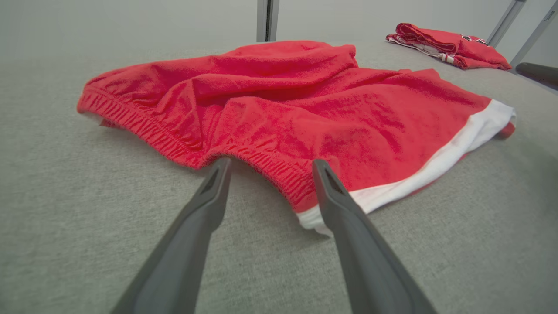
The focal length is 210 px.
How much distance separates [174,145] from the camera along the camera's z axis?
15.7cm

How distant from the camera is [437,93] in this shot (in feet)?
0.741

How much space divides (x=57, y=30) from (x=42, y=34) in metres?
0.038

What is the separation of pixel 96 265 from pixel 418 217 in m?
0.205

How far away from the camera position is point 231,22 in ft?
2.051

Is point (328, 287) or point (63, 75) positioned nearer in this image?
point (328, 287)

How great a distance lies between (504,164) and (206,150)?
0.285 meters

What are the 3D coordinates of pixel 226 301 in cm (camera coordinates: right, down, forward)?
(-2.7, 7.9, 10.9)

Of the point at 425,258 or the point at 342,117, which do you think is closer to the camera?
the point at 425,258

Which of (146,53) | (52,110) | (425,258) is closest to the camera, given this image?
(425,258)

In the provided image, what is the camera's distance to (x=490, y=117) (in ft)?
0.685

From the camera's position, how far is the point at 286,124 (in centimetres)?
17.0

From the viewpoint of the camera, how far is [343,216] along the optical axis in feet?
0.239

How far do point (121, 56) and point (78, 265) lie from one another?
280 millimetres

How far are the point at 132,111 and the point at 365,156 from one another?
0.179 meters

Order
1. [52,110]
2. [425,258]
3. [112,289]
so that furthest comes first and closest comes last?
[52,110] > [425,258] > [112,289]

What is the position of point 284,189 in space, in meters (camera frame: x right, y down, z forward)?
(0.003, 0.025, 0.133)

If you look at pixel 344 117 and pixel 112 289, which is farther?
pixel 344 117

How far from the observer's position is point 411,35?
0.436 meters

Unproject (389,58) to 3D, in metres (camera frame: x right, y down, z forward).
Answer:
(0.190, -0.157, 0.362)

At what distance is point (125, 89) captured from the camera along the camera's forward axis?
0.159 m

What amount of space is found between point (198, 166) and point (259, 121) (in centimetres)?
5.7

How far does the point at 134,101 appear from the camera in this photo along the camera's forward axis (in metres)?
0.161
